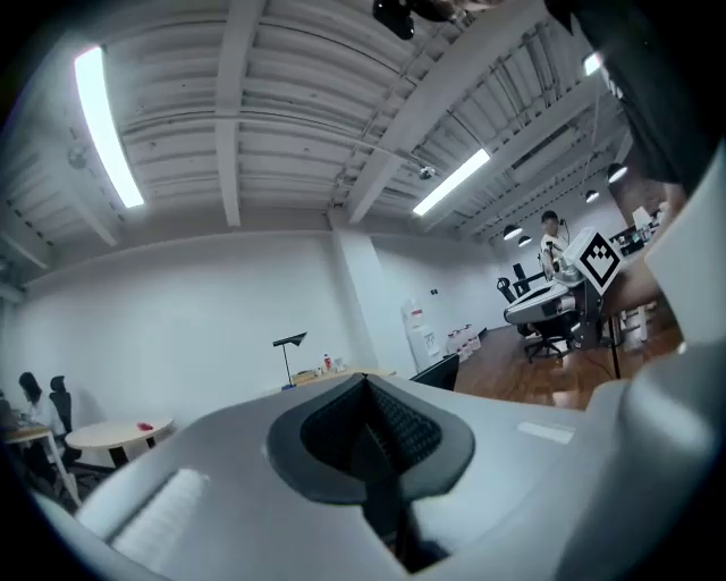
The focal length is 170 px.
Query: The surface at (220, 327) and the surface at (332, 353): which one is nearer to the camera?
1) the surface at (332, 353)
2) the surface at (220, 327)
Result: 2
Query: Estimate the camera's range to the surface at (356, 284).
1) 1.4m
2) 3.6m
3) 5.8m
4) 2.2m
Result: 4
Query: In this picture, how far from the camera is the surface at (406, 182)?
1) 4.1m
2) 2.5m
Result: 2
